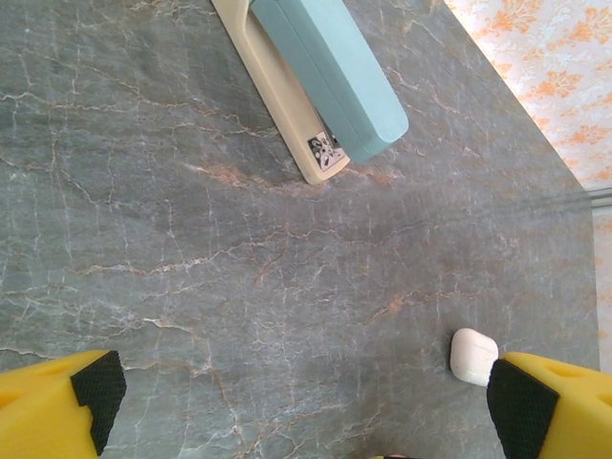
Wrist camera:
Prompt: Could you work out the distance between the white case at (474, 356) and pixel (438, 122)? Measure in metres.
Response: 0.219 metres.

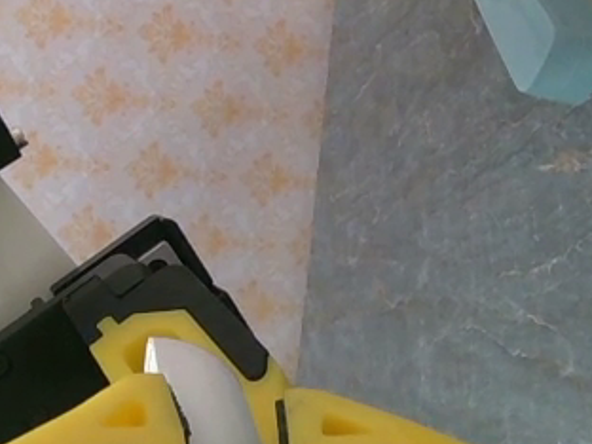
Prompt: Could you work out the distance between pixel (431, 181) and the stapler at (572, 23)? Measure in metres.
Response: 0.231 metres.

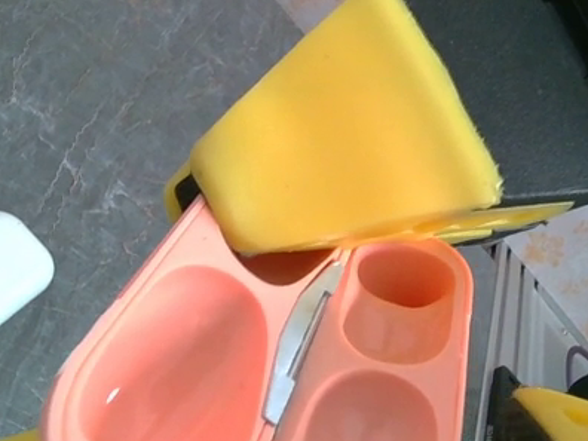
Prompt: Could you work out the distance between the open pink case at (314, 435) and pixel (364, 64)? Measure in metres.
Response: 0.046 metres.

